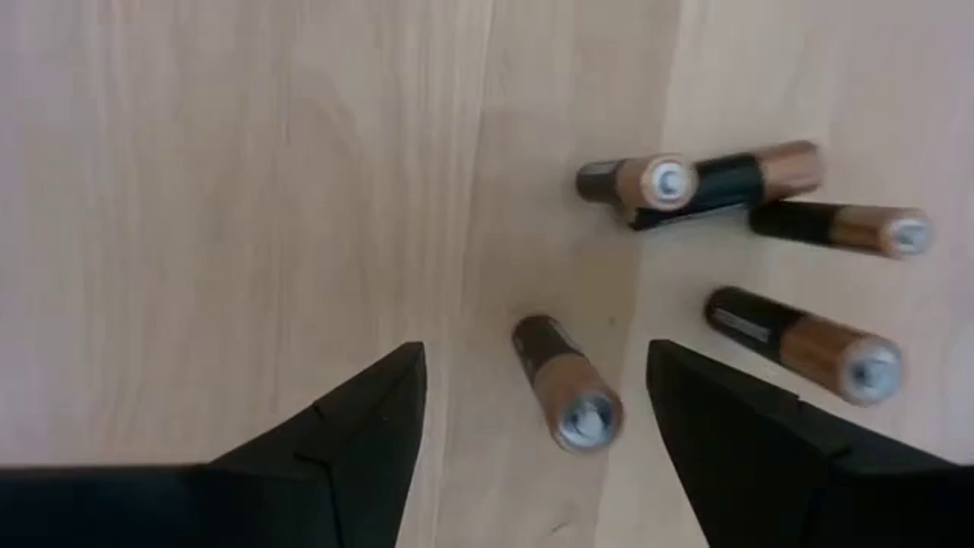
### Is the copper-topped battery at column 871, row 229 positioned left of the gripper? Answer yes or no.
no

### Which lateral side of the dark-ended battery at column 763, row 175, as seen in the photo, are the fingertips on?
left

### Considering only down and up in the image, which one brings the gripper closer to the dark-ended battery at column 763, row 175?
up

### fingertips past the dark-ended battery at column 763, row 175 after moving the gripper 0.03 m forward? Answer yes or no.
yes

